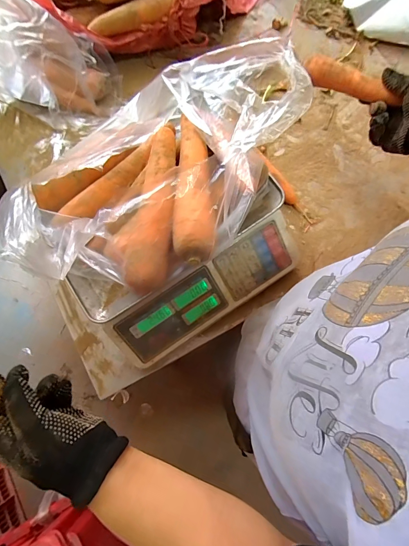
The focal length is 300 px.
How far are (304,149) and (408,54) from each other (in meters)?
0.328

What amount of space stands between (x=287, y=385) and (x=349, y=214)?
0.437 m

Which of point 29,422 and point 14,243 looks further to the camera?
point 14,243

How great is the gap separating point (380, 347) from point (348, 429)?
0.053 metres

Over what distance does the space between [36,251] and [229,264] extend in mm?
279

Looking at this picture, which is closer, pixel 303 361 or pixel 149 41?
pixel 303 361

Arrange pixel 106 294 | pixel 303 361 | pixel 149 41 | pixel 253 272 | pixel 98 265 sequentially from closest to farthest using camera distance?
1. pixel 303 361
2. pixel 98 265
3. pixel 106 294
4. pixel 253 272
5. pixel 149 41

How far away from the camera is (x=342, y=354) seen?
0.206m

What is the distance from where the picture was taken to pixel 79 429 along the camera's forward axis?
0.245 meters

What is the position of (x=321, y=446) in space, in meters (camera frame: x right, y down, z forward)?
(0.073, 0.110, 0.188)

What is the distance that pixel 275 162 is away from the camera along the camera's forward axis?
0.589 m

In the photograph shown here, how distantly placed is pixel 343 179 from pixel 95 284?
0.482 meters

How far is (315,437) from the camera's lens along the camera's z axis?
193mm

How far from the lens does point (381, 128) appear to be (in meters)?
0.452

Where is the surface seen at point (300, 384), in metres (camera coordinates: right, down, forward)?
(0.069, 0.081, 0.218)

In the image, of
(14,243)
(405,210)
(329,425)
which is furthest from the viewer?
(405,210)

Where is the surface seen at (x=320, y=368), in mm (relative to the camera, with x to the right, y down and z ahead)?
(81, 68, 213)

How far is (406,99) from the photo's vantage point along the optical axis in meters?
0.419

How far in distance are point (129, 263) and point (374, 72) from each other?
0.690 meters

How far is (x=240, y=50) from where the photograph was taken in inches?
12.83

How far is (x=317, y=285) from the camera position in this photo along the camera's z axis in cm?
34.6

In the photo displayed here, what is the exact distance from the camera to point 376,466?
5.85 inches

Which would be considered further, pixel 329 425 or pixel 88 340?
pixel 88 340
